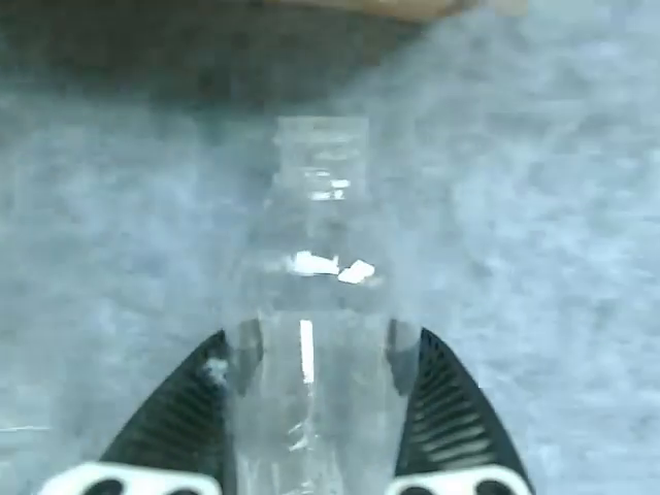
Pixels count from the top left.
Q1. What distance is the surface at 103,61 from the camera at?
A) 428 millimetres
B) 213 millimetres
C) 106 millimetres
D) 53 millimetres
A1. C)

Q2. is the surface at 495,114 closer than 60 millimetres to the camera
A) Yes
B) No
A2. B)

Q3. Checking: how far is the surface at 581,266 from my camera right now?
A) 76 millimetres
B) 50 millimetres
C) 115 millimetres
A3. C)

Q4. How far is the surface at 548,373 from where the picture was taken?
A) 483 millimetres
B) 245 millimetres
C) 951 millimetres
D) 125 millimetres
A4. D)

Q5. I want to know how far the surface at 191,279 is from the surface at 548,373.
A) 45 millimetres
B) 98 millimetres
A5. B)

